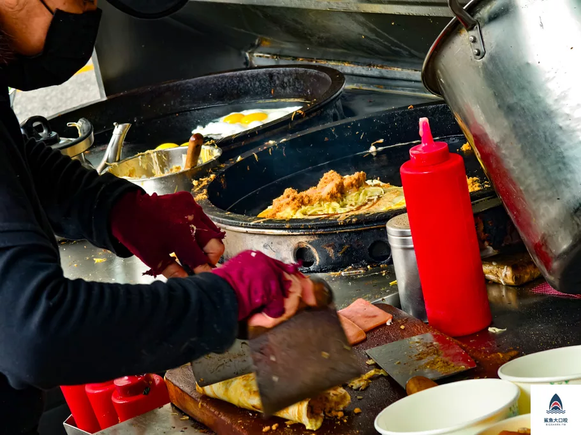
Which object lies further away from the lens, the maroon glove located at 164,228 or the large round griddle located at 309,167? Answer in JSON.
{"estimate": "large round griddle"}
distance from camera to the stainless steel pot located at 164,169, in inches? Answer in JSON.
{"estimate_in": 73.6}
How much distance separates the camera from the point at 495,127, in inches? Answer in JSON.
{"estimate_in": 41.4}
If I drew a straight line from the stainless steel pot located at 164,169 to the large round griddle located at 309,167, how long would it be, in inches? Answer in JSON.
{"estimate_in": 11.2}
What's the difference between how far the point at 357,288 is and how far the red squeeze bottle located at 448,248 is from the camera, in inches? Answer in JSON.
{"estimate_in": 8.0}
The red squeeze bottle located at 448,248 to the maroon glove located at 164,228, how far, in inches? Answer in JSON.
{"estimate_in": 12.1}
